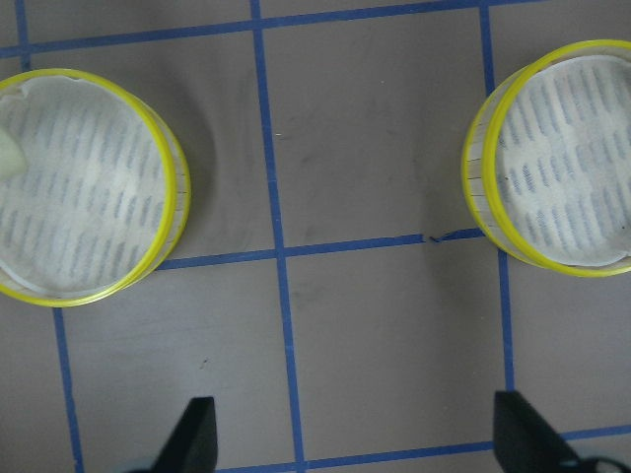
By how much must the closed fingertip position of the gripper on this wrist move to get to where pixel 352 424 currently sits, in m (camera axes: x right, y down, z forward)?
(0.023, 0.151, 0.343)

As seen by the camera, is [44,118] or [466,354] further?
[466,354]

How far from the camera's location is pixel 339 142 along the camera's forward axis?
478mm

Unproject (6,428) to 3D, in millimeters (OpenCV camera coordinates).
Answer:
(-347, 215, 498)

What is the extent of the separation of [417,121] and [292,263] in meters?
0.20

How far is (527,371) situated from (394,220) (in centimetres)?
22.3

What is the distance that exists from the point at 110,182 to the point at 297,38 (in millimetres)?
238

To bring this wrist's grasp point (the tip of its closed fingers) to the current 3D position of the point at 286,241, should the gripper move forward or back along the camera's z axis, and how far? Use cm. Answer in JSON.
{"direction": "forward", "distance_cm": 32.6}

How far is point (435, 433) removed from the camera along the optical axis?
505 mm

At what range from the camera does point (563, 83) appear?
45.2 cm

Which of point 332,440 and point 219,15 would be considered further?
point 332,440

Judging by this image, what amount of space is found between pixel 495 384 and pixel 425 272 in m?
0.15

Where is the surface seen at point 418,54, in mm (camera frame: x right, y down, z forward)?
(101, -186, 472)

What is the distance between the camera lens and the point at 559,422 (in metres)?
0.51

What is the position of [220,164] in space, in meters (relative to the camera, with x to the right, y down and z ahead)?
(-0.106, -0.073, 0.479)

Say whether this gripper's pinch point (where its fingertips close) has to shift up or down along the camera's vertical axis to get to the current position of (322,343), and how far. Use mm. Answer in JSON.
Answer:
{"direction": "down", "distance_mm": 60}

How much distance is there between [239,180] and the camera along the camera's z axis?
1.575 feet

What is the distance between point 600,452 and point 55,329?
2.030 feet

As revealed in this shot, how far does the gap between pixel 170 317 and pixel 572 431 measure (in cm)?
46.2

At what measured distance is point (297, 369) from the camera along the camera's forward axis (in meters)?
0.50

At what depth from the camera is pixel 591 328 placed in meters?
0.50

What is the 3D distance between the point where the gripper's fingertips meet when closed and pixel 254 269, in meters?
0.34

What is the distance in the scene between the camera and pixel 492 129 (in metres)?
0.42

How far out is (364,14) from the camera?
0.47m

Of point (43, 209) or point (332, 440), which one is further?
point (332, 440)
